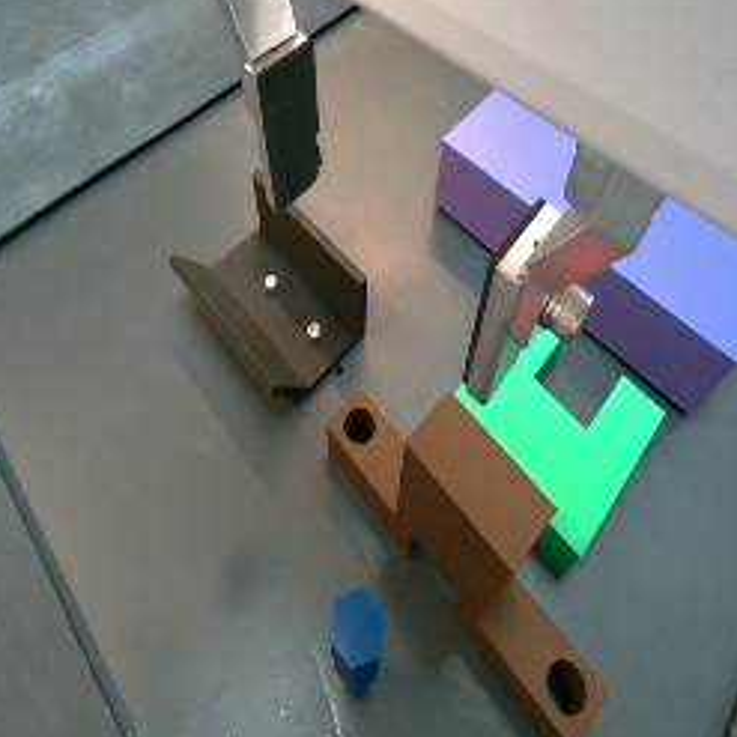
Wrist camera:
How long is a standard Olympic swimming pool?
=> 50 metres
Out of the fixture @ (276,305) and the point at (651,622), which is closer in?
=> The point at (651,622)
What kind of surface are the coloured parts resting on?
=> They are resting on a flat, grey work surface.
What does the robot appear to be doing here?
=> It seems to be handling or getting ready to pick up coloured parts with its gripper.
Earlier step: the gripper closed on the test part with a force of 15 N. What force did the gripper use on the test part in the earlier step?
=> The gripper used a force of 15 N.
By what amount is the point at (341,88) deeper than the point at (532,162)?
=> 0.129 m
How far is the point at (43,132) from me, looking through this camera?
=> 0.393 m
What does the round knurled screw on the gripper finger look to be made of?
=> It looks like it is made of metal.
